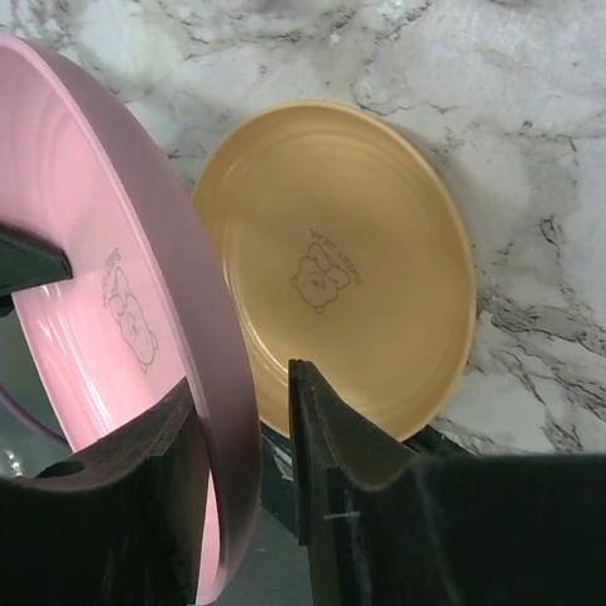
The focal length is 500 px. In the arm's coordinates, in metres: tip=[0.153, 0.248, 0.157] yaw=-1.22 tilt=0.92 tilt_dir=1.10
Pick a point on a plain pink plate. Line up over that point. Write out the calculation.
Plain pink plate: at (143, 318)
Where the gripper would land: (445, 292)
Gap right in the picture ≈ -0.068 m
Gap up in the picture ≈ 0.004 m
Picture right, in the arm's axes = (cos(yaw), sin(yaw)) = (cos(-1.22), sin(-1.22)) = (0.344, -0.939)
Picture up, in the arm's axes = (-sin(yaw), cos(yaw)) = (0.939, 0.344)
Move = gap right × picture right + gap up × picture up = -0.068 × (0.344, -0.939) + 0.004 × (0.939, 0.344) = (-0.020, 0.065) m
Goal = tip + move = (0.153, 0.248) + (-0.020, 0.065) = (0.133, 0.313) m
Distance to move = √((-0.020)² + 0.065²) = 0.068 m
Lined up to begin with (within 0.02 m)? 0.068 ≥ 0.02, so no
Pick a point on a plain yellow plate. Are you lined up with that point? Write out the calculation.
Plain yellow plate: at (335, 227)
Where the gripper would land: (445, 292)
Gap right in the picture ≈ -0.068 m
Gap up in the picture ≈ 0.029 m
Picture right, in the arm's axes = (cos(yaw), sin(yaw)) = (cos(-1.22), sin(-1.22)) = (0.344, -0.939)
Picture up, in the arm's axes = (-sin(yaw), cos(yaw)) = (0.939, 0.344)
Move = gap right × picture right + gap up × picture up = -0.068 × (0.344, -0.939) + 0.029 × (0.939, 0.344) = (0.004, 0.074) m
Goal = tip + move = (0.153, 0.248) + (0.004, 0.074) = (0.157, 0.322) m
Distance to move = √(0.004² + 0.074²) = 0.074 m
Lined up (within 0.02 m)? 0.074 ≥ 0.02, so no
